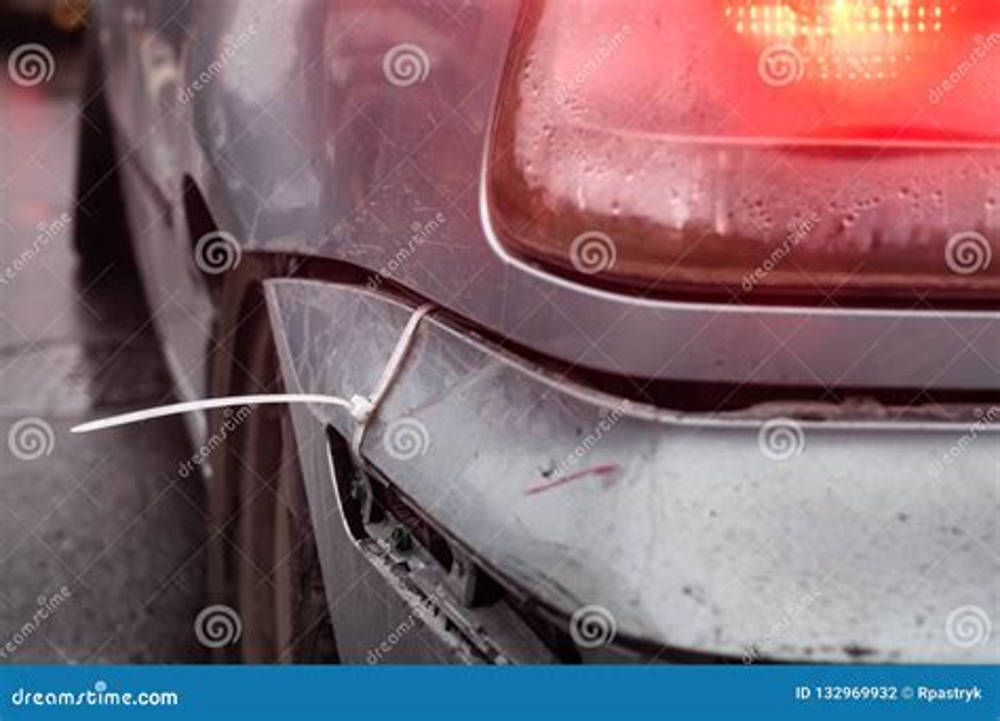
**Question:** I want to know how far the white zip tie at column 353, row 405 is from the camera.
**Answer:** About 41.5 inches

